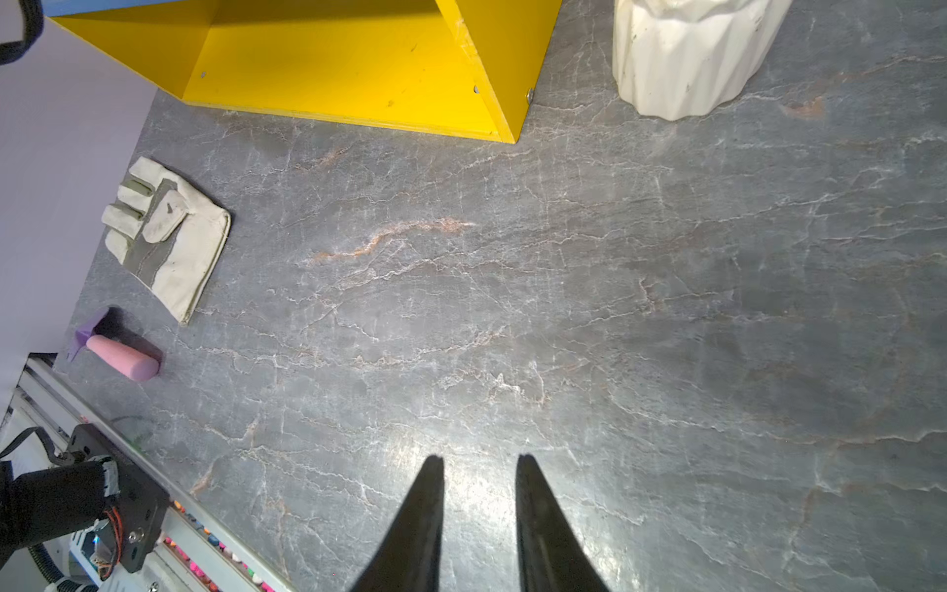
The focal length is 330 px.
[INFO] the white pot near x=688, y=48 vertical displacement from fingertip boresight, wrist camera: Up by 11.5cm.
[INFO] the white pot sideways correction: Right by 11.0cm.
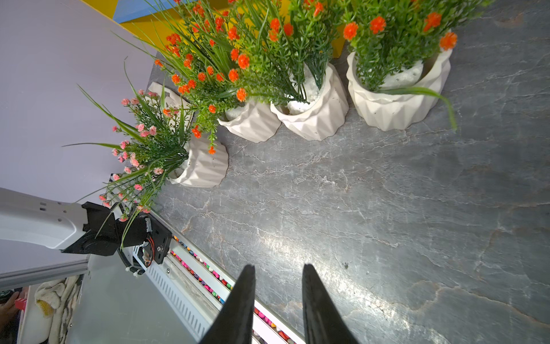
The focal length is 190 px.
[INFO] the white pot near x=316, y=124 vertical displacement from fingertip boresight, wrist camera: Up by 2.7cm.
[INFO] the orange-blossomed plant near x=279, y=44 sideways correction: Right by 0.1cm.
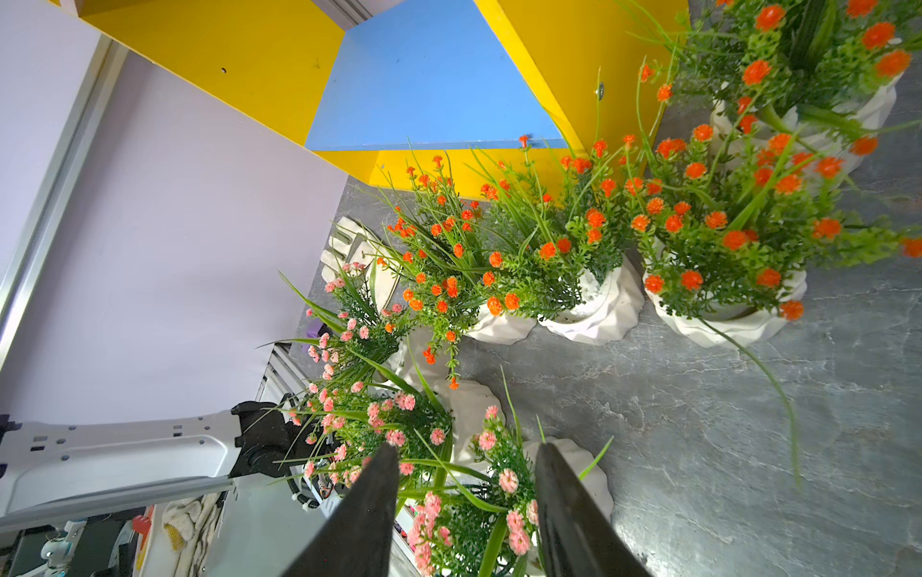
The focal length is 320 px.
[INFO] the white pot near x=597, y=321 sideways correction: Right by 10.1cm.
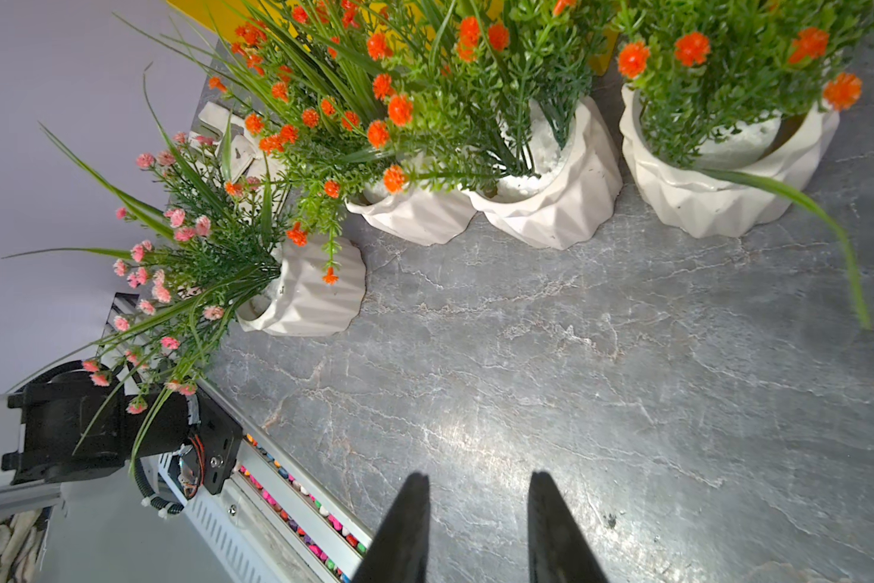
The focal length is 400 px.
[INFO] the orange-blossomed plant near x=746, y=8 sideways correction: Right by 7.9cm.
